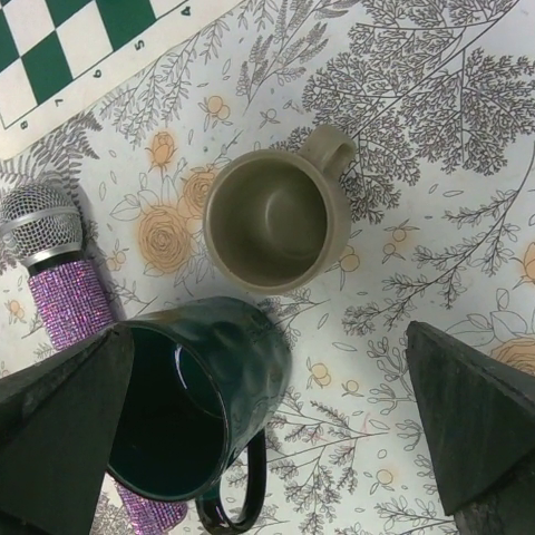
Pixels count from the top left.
Query: Can you confirm the jaws are lined up with the mug seen at (x=219, y=368) to within 4 centimeters? Reply YES or NO.
Result: NO
Query: Would moving the gripper 0.97 centimeters in its pointing direction leave it still before the mug seen at (x=219, y=368)? Reply YES or NO.
Result: YES
Query: Forward gap along the approach axis between gripper tips and the purple cylinder seen at (x=70, y=300) in cm?
Result: 9.7
Query: Which way is the cup seen at (x=278, y=217) from the fingertips, left or right, and how far in cm?
Result: 0.4 to the right
Query: Is the gripper more to the left than the purple cylinder seen at (x=70, y=300) is? Reply YES or NO.
Result: NO
